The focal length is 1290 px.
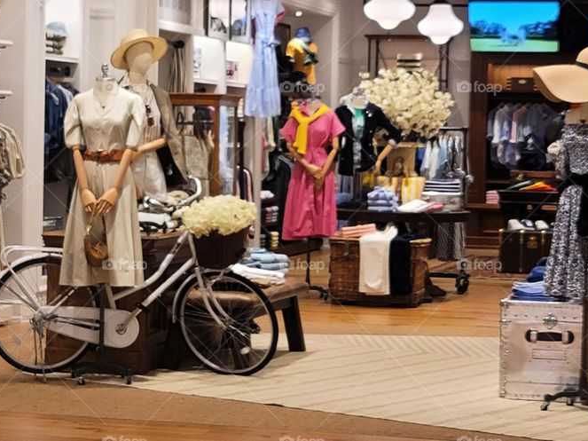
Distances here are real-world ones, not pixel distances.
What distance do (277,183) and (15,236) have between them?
4.65m

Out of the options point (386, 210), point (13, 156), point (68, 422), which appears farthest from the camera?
point (386, 210)

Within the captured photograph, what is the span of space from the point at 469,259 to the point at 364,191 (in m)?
2.48

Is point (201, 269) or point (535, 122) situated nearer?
point (201, 269)

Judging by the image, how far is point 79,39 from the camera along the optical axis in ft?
30.0

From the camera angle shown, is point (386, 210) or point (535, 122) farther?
point (535, 122)

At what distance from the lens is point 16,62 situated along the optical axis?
838 centimetres

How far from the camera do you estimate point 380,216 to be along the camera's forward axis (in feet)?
31.4

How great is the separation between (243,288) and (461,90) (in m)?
8.30

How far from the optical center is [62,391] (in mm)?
6141

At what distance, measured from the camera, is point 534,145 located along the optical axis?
544 inches

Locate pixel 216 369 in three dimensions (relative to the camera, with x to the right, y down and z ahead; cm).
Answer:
(-39, 76, 659)

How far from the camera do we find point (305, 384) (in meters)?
6.39

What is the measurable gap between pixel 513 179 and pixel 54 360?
23.9 feet

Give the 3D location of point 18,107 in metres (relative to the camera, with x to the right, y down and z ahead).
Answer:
(-1.79, -0.73, 8.39)

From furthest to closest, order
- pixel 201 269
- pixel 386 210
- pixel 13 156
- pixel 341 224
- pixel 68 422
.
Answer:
pixel 341 224
pixel 386 210
pixel 13 156
pixel 201 269
pixel 68 422

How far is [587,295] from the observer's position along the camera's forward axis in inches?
235

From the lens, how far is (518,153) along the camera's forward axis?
1392 centimetres

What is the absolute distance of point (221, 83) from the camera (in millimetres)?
11254

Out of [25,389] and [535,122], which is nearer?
[25,389]

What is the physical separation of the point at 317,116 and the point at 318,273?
1823mm

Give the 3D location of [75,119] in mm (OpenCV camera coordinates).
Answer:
(-1079, -500, 6395)

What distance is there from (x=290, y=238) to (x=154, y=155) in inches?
102
